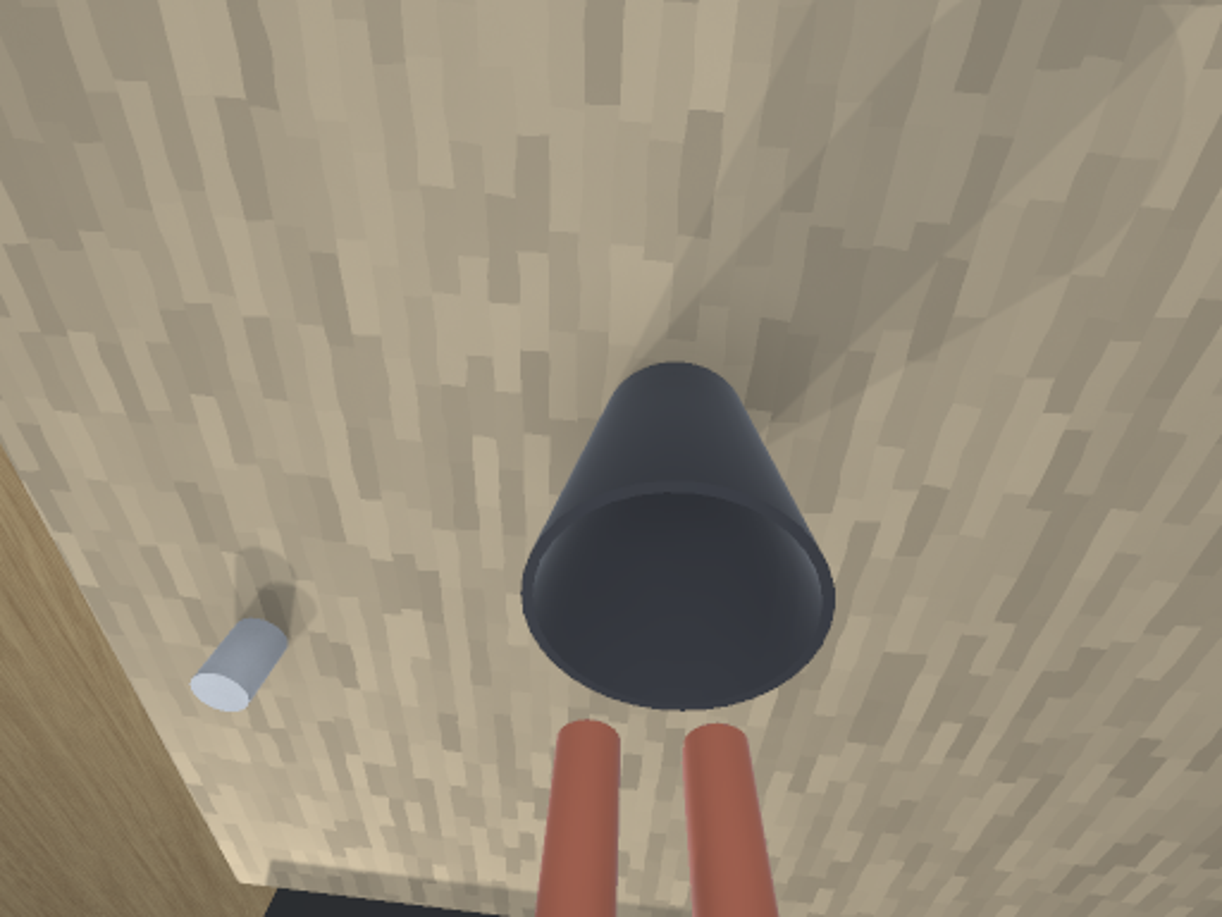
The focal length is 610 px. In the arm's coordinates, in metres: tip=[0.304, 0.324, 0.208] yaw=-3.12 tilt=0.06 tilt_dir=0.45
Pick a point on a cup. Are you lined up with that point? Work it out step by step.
Cup: pixel (676, 559)
Going straight down, the gripper lands at: (662, 431)
Offset right in the picture: about 0.007 m
Offset up in the picture: about -0.028 m
Picture right, in the arm's axes = (cos(yaw), sin(yaw)) = (cos(-3.12), sin(-3.12)) = (-1.000, -0.022)
Picture up, in the arm's axes = (-sin(yaw), cos(yaw)) = (0.022, -1.000)
Move = offset right * picture right + offset up * picture up = 0.007 * (-1.000, -0.022) + (-0.028) * (0.022, -1.000) = (-0.008, 0.028) m
Target = tip + move = (0.304, 0.324) + (-0.008, 0.028) = (0.296, 0.352) m
Distance to move = sqrt((-0.008)^2 + 0.028^2) = 0.029 m
Lined up (within 0.02 m)? 0.029 >= 0.02, so no
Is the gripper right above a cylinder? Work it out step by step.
Cylinder: pixel (239, 665)
Going straight down, the gripper lands at: (662, 431)
Offset right in the picture: about -0.190 m
Offset up in the picture: about -0.120 m
Picture right, in the arm's axes = (cos(yaw), sin(yaw)) = (cos(-3.12), sin(-3.12)) = (-1.000, -0.022)
Picture up, in the arm's axes = (-sin(yaw), cos(yaw)) = (0.022, -1.000)
Move = offset right * picture right + offset up * picture up = -0.190 * (-1.000, -0.022) + (-0.120) * (0.022, -1.000) = (0.187, 0.124) m
Target = tip + move = (0.304, 0.324) + (0.187, 0.124) = (0.491, 0.448) m
Distance to move = sqrt(0.187^2 + 0.124^2) = 0.224 m
Lined up (within 0.02 m)? 0.224 >= 0.02, so no
